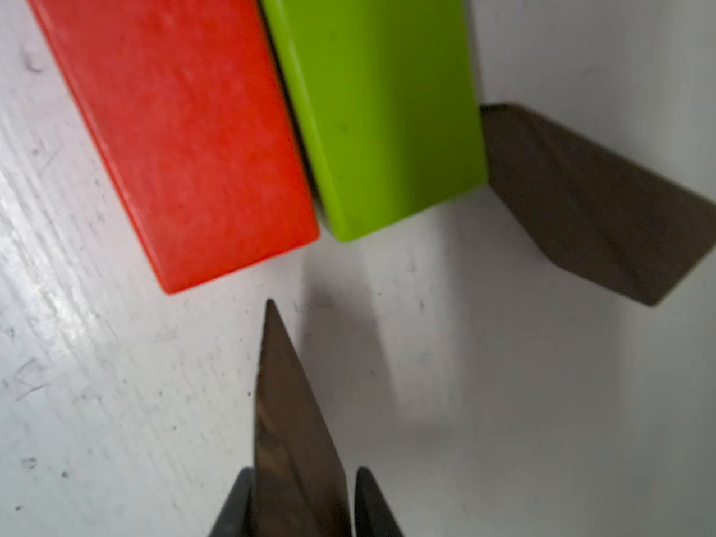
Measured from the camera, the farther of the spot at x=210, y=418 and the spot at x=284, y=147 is the spot at x=210, y=418.
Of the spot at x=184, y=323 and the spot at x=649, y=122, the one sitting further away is the spot at x=649, y=122.
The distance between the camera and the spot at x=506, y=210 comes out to 11.1 cm.
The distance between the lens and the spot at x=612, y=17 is 10.3 cm.
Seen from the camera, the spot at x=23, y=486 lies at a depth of 9.2 cm.
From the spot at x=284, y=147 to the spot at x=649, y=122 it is 10.8 cm.
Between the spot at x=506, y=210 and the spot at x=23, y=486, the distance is 15.2 cm.
